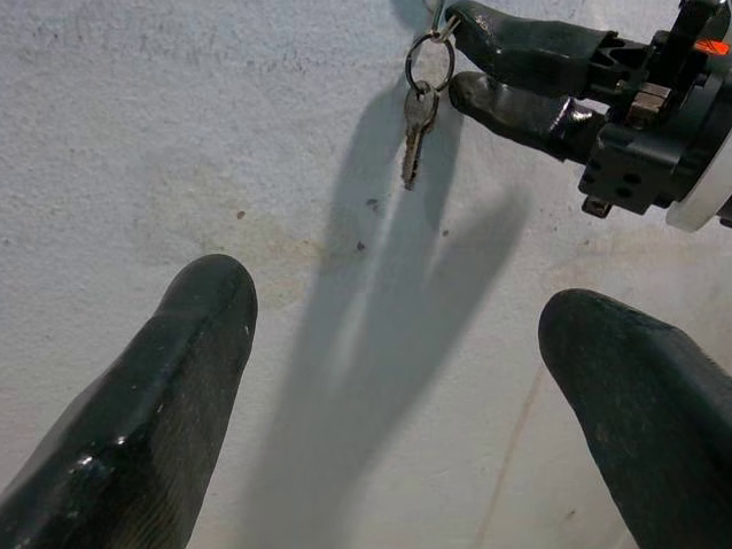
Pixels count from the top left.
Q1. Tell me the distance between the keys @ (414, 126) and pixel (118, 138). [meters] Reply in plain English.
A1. approx 0.131 m

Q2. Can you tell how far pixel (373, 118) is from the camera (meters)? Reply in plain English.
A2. The camera is 0.220 m from pixel (373, 118).

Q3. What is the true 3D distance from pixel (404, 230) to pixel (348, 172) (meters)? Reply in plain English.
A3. Straight line: 0.048 m.

